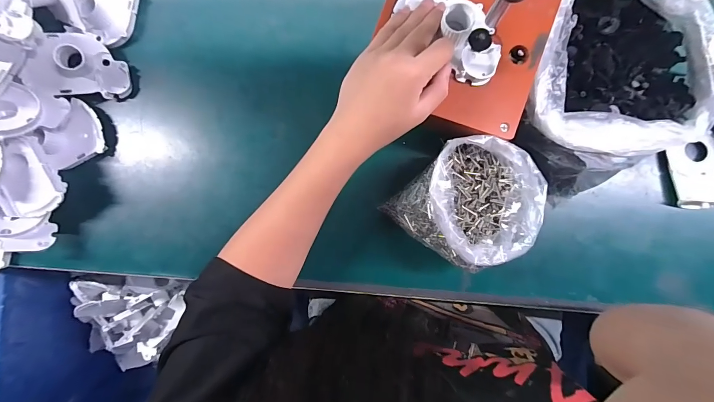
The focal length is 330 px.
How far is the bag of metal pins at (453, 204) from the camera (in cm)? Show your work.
Edges: (432, 249), (529, 154)
Actual size ≈ 13.2 cm
Apparent size = √((529 - 432)² + (249 - 154)²) = 136 px
Depth = focal length × actual size / apparent size = 330 × 13.2 / 136 = 32.0 cm
